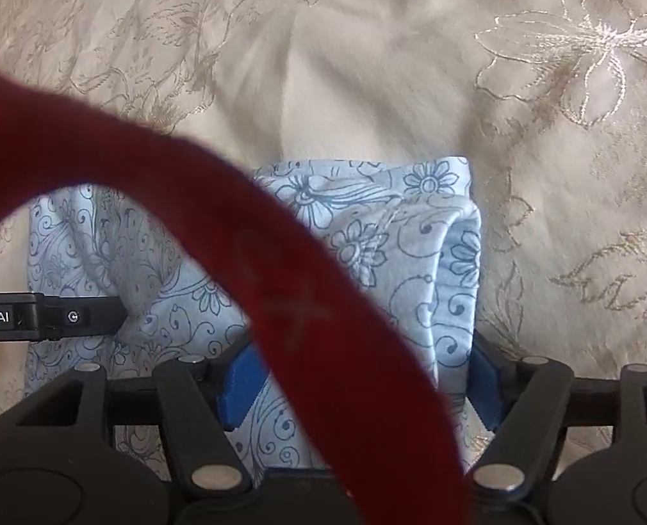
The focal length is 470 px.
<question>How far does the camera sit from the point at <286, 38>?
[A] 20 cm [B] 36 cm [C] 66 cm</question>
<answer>A</answer>
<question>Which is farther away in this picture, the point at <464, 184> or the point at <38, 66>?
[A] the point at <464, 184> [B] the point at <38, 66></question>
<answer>B</answer>
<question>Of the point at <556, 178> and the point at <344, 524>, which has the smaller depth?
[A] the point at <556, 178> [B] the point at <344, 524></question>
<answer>B</answer>
